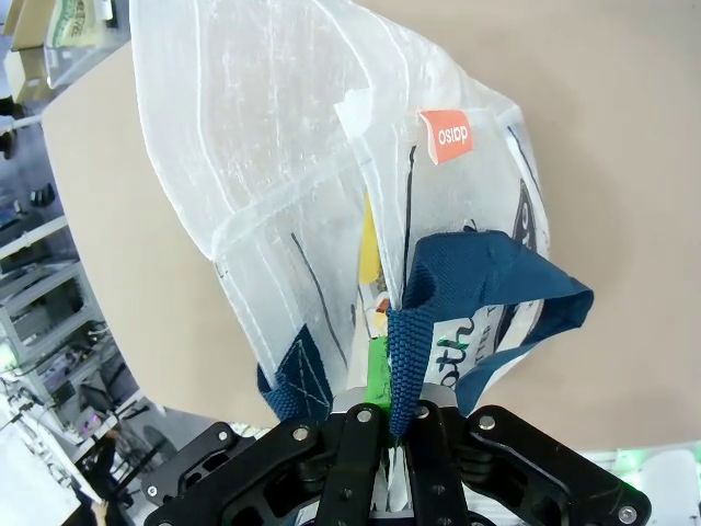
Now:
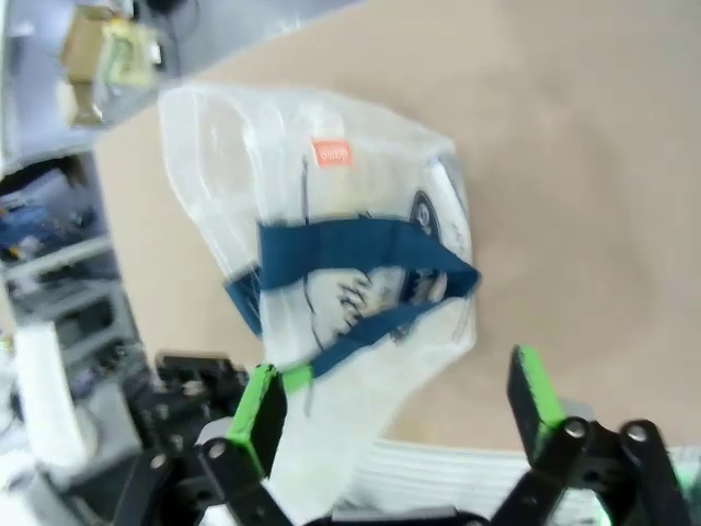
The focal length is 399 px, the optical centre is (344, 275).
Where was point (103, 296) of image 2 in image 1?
[70, 279]
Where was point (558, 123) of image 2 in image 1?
[641, 82]
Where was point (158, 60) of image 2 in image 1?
[109, 16]
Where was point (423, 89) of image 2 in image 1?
[473, 25]
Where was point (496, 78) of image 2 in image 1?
[568, 20]
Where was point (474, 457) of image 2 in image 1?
hidden
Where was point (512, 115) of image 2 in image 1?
[588, 67]
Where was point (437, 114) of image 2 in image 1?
[494, 58]
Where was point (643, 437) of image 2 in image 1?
on the gripper
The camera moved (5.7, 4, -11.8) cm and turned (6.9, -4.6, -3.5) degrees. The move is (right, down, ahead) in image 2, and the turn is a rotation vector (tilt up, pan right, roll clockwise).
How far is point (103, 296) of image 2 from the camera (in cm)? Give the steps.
Same point in image 1: (70, 279)
Lens distortion: too large to triangulate
Depth: about 217.1 cm
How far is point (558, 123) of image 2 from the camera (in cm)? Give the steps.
Same point in image 1: (641, 82)
Lens distortion: too large to triangulate
Depth: about 35.6 cm
